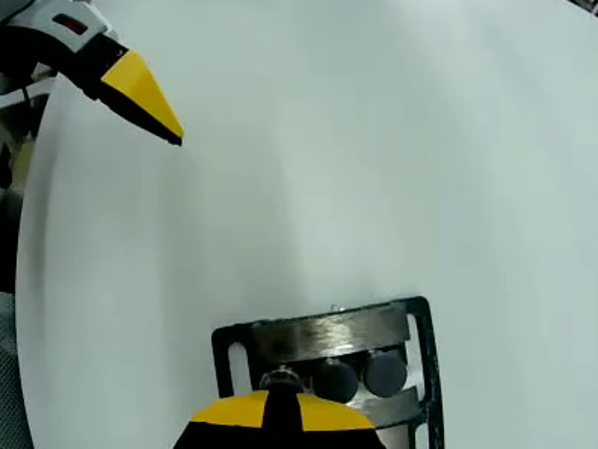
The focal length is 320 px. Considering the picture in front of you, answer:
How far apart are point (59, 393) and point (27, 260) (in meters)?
0.115

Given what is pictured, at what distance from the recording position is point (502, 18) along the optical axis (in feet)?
0.992

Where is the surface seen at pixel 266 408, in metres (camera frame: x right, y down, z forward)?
(-0.009, 0.058, 0.088)

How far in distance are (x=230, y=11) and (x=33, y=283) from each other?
1.065ft

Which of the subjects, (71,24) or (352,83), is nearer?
(71,24)

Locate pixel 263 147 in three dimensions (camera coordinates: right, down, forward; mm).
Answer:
(-25, -56, 227)

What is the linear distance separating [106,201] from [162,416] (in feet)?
0.532

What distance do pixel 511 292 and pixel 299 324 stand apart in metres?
0.165

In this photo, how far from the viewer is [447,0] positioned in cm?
30.3

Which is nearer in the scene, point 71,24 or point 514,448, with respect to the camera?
point 71,24

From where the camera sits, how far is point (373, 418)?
13.2 cm

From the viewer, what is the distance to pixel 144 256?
0.201 meters

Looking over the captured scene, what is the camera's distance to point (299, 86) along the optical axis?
245 millimetres

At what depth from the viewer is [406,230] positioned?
20.9 centimetres

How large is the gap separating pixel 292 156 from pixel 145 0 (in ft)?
1.026

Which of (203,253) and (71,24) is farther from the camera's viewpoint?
(203,253)

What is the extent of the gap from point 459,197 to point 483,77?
150 mm

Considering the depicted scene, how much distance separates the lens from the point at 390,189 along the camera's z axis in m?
0.218

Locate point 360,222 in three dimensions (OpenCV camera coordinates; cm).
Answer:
(4.1, -0.1, 21.0)

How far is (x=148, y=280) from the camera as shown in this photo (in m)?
0.196

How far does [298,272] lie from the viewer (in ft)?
0.653
